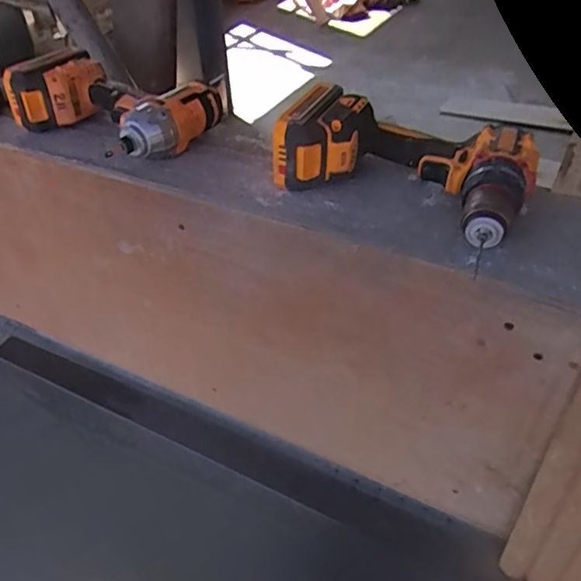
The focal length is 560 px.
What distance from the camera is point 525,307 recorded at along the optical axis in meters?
0.468

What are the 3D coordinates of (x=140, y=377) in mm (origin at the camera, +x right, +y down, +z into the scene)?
(-239, 138, 896)

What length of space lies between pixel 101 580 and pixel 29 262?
4.782 ft

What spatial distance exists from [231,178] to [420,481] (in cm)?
42.3

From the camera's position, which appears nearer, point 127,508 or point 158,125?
point 158,125

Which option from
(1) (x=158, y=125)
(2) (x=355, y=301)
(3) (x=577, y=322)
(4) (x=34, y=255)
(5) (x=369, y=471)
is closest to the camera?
(3) (x=577, y=322)

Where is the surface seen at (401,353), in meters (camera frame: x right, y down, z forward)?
(0.112, 0.063, 0.568)

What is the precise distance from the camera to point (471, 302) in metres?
0.488

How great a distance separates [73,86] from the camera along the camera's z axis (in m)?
0.718

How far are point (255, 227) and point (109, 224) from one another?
200mm

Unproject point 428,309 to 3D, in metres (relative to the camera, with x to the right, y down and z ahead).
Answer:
(0.125, 0.017, 0.512)

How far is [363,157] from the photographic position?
0.621 m

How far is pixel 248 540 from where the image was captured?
1891mm

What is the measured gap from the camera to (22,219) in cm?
78.5

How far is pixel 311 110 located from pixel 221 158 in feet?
0.471

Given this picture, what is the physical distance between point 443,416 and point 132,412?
51.2 cm

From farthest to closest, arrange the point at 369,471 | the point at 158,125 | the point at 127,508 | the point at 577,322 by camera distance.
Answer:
the point at 127,508, the point at 369,471, the point at 158,125, the point at 577,322

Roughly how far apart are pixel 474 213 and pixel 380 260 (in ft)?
0.293

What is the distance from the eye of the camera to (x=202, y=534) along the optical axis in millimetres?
1916

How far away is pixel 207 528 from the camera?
190.5cm

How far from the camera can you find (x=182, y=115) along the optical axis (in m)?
0.643

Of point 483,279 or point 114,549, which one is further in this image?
point 114,549
